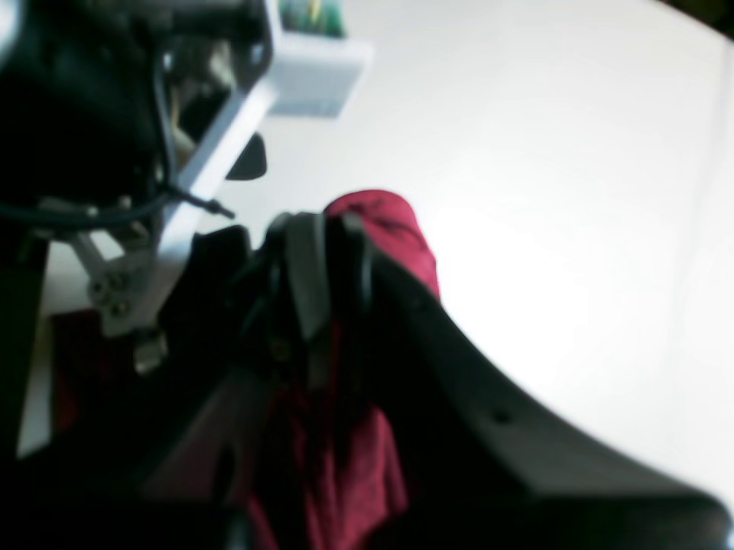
The picture puts pixel <683, 237> at a depth of 38.6 centimeters.
The picture puts pixel <640, 389> at a depth of 32.7 centimeters.
The picture puts pixel <361, 131> at a depth of 26.1 centimeters.
The picture puts pixel <662, 83> at a depth of 41.9 centimeters.
